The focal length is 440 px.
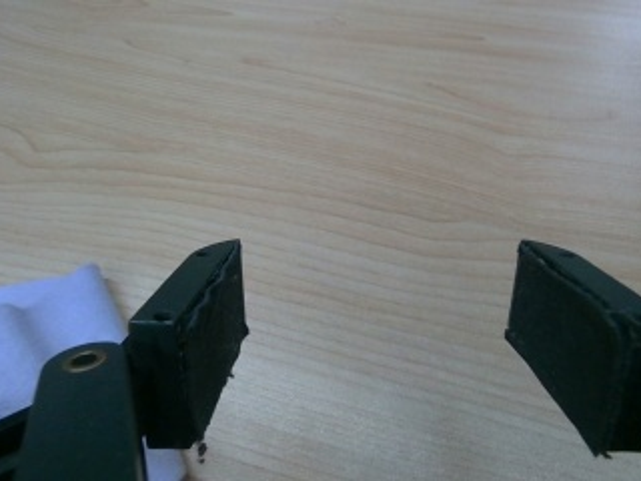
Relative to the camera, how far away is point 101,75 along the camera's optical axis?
276mm

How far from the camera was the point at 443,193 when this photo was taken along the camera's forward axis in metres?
0.193

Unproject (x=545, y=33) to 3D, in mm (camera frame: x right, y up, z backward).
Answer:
(142, 131, -266)

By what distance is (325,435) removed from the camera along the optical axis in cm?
13.6

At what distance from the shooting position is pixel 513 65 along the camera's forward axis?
24.8cm

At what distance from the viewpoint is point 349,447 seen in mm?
134

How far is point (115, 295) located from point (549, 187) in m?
0.190

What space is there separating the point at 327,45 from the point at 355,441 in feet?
0.771

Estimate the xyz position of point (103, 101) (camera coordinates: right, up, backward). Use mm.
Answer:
(-127, 81, -259)

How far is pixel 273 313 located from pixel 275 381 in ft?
0.085

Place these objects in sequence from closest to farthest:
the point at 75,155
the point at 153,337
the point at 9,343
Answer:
1. the point at 153,337
2. the point at 9,343
3. the point at 75,155

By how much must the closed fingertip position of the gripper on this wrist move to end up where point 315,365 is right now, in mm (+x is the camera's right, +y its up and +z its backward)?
(-15, -37, -39)

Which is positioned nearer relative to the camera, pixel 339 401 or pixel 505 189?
pixel 339 401

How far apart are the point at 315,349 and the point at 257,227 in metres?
0.063

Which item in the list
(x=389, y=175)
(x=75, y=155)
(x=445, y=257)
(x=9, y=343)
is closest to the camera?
(x=9, y=343)

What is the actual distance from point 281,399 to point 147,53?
0.248 meters

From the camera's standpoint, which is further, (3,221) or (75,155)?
(75,155)

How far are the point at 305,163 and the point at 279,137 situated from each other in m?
0.025

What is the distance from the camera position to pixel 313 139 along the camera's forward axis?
22.2 cm

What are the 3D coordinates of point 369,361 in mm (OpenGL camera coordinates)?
(17, -42, -150)

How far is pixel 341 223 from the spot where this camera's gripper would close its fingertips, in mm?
77

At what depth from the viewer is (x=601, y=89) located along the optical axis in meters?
0.228

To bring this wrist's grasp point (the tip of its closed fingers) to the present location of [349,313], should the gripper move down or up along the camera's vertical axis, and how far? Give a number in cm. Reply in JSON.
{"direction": "down", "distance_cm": 2.1}

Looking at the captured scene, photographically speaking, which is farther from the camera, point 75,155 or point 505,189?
point 75,155

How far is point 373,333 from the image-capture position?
0.510 ft

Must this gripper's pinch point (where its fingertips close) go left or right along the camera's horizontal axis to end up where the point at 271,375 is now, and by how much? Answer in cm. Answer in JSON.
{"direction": "left", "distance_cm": 3.1}

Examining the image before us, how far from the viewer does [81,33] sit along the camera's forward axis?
312 millimetres
